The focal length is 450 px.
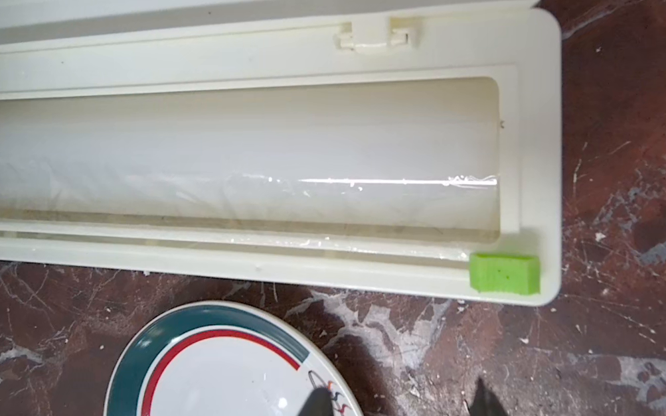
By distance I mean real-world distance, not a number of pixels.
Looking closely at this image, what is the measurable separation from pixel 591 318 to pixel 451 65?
14.4 centimetres

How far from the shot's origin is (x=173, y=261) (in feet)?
0.68

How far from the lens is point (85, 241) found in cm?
22.3

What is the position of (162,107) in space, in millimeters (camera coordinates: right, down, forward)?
(-70, -41, 198)

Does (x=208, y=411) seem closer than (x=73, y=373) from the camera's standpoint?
Yes

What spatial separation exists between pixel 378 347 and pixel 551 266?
136 mm

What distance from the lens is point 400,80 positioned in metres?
0.16

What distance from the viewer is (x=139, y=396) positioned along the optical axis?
0.32 meters

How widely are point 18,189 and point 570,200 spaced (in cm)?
26.9

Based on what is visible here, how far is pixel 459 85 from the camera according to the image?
147 mm

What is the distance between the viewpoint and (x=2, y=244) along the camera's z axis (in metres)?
0.24

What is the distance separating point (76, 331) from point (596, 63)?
364 mm

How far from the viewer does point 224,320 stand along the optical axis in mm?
282

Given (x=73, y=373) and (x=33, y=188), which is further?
(x=73, y=373)

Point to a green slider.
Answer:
(505,273)

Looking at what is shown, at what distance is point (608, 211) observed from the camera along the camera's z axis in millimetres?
198

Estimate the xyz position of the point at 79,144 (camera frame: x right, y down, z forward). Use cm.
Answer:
(-11.3, -2.9, 22.3)

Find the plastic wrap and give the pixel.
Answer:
[223,180]

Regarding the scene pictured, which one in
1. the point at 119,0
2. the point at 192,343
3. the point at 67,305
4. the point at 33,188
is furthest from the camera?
the point at 67,305
